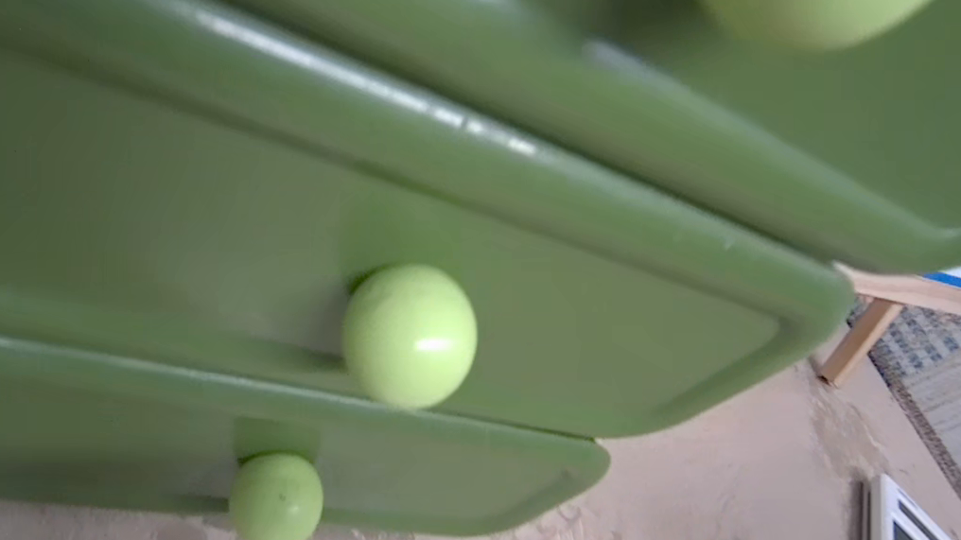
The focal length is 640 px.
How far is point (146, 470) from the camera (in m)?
0.157
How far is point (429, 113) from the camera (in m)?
0.081
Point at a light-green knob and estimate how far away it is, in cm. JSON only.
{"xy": [275, 496], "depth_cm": 15.1}
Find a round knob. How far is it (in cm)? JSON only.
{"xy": [408, 323], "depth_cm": 10.1}
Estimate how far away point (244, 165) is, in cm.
8.6
